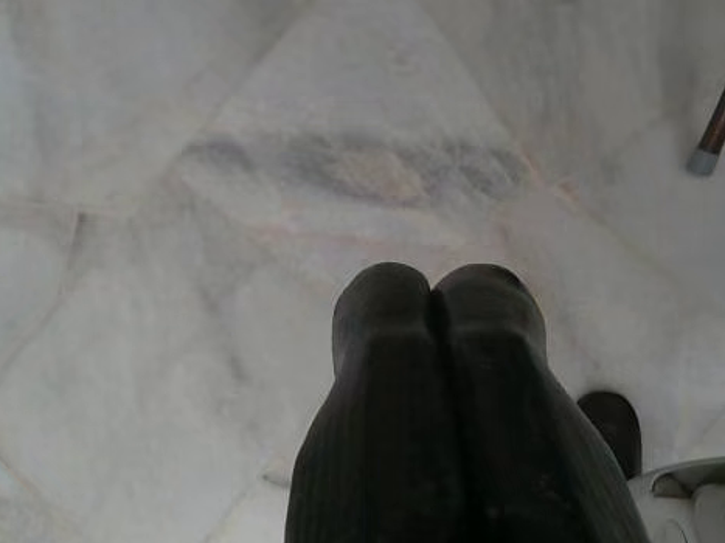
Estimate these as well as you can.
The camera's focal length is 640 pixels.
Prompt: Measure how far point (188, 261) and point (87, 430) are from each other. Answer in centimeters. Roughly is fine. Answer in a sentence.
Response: The distance from point (188, 261) to point (87, 430) is 21 cm.

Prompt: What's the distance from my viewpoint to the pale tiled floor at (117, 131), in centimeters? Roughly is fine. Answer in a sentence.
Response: The pale tiled floor at (117, 131) lies at roughly 74 cm from the camera.

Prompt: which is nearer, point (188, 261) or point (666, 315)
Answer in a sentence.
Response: Between point (188, 261) and point (666, 315), the one closer to the camera is point (666, 315).

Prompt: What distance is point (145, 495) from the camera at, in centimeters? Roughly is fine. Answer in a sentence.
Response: The distance between the camera and point (145, 495) comes out to 68 cm.

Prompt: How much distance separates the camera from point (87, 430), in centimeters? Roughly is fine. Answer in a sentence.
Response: Point (87, 430) is at a depth of 70 cm.

